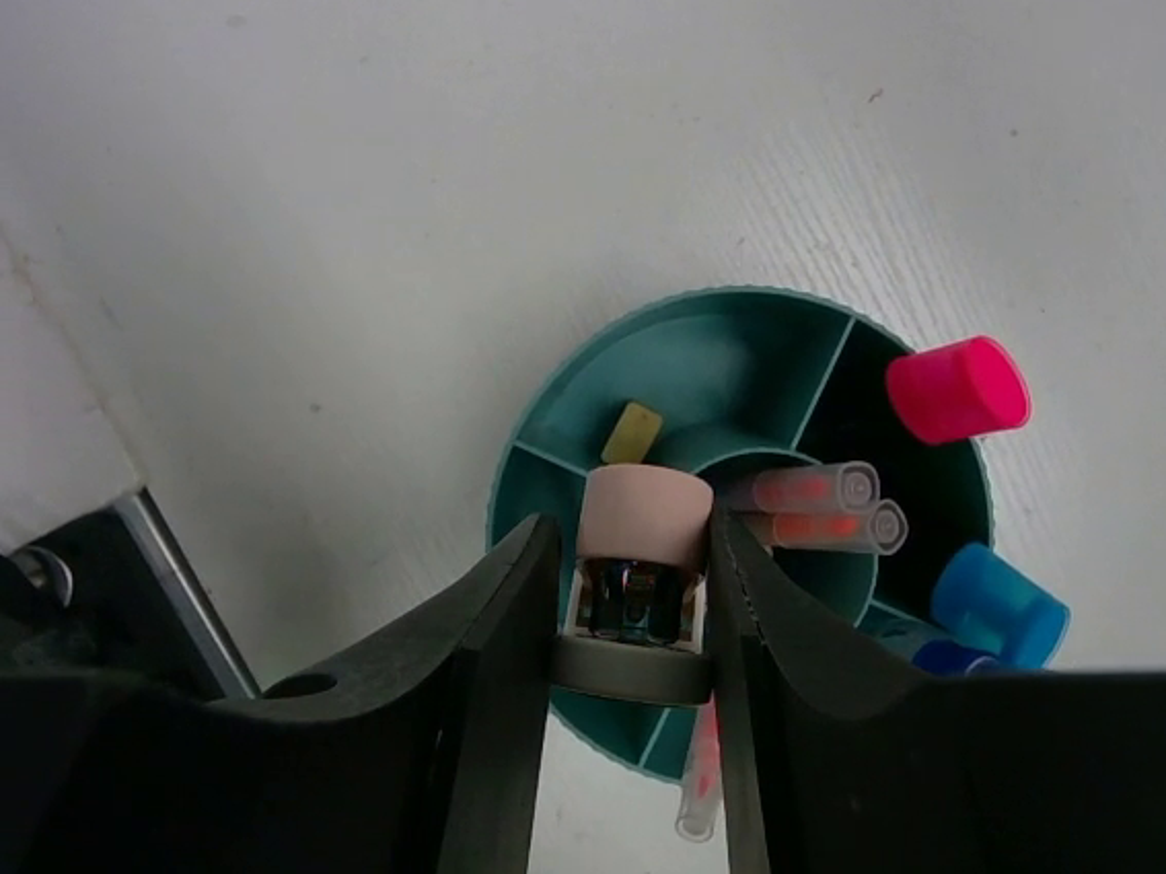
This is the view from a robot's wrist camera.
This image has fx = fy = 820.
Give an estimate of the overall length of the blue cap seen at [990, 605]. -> around 35 millimeters
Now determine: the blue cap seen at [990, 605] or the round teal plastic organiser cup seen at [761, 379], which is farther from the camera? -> the round teal plastic organiser cup
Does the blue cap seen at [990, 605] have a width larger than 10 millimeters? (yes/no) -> yes
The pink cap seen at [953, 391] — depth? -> around 208 millimeters
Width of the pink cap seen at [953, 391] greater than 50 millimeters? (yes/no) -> no
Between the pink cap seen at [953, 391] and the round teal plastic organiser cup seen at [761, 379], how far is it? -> around 91 millimeters
